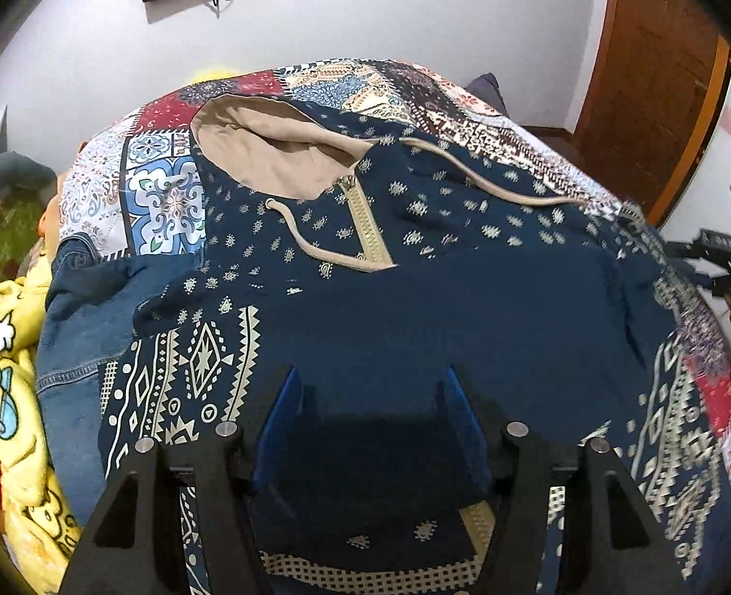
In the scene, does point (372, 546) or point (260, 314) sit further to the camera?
point (260, 314)

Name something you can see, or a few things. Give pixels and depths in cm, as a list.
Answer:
- bed (169, 197): 27.4 cm
- hoodie (420, 298): 16.1 cm

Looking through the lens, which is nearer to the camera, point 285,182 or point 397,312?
point 397,312

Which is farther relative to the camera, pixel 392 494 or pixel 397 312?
pixel 397 312

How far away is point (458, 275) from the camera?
0.17 metres

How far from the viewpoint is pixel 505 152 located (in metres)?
0.35

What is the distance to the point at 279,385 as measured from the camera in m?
0.10

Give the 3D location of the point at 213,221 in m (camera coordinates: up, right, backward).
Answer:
(0.073, -0.147, -0.252)

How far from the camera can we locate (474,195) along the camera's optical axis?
19.7cm

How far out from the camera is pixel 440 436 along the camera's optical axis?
122 mm

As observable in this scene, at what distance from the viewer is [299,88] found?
372 mm

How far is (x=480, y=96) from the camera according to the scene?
1.03 metres

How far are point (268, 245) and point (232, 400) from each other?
0.12 m

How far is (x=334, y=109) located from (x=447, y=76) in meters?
1.23

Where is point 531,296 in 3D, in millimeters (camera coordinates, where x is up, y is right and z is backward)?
(1, 100, -158)

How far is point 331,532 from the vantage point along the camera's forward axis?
0.10 m

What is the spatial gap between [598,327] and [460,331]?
0.10 m

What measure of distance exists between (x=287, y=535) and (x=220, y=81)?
0.58m
